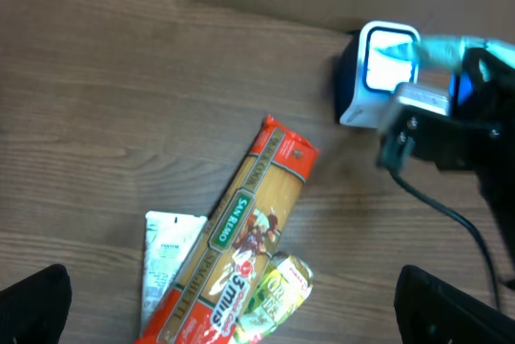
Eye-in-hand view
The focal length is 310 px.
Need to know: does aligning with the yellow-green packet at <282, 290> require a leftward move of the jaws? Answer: no
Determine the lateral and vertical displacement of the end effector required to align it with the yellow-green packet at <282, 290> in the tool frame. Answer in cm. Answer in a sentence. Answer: In the gripper's own frame, pointing the fingers straight at the yellow-green packet at <282, 290> calls for a shift of 6.0cm to the right and 19.4cm down.
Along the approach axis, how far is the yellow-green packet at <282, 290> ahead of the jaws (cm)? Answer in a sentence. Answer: Depth-wise, along the approach, the yellow-green packet at <282, 290> lies in front of the fingers by 17.8cm.
